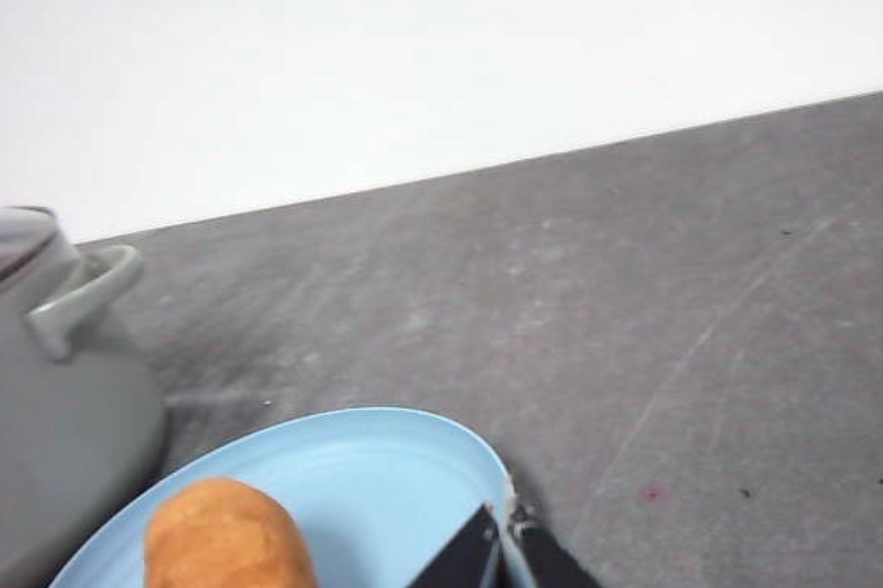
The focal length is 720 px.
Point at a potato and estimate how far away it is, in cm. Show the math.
Location: (231, 571)
Opposite edges: (143, 567), (314, 567)
Size in the image = 314 − 143 = 171 px
Actual size ≈ 5.9 cm
Depth = focal length × actual size ÷ size in the image = 720 × 5.9 ÷ 171 = 24.8 cm
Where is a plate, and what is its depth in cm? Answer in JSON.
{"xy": [379, 479], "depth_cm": 34.5}
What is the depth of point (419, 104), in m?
0.758
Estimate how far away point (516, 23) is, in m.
0.702
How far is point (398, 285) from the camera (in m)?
0.556
